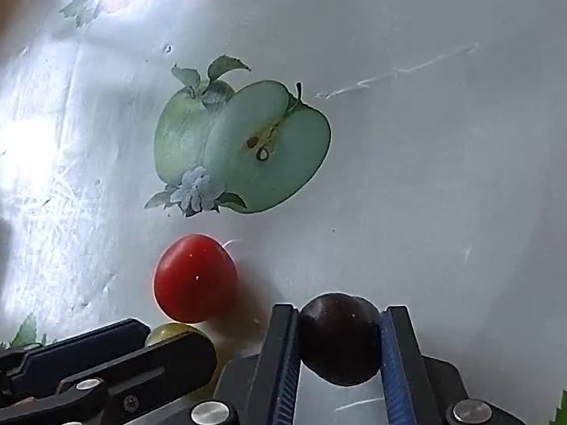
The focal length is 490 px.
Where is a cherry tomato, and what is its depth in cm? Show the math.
Position in the image: (196, 280)
Edge pixels: (175, 242), (212, 316)
Apparent size = √((212 − 175)² + (316 − 242)²) = 83 px
Physical size ≈ 3.0 cm
Distance from the camera = focal length × physical size / apparent size = 490 × 3.0 / 83 = 17.7 cm
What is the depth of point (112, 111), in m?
0.248
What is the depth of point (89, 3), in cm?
29.7
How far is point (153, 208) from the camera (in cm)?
21.2
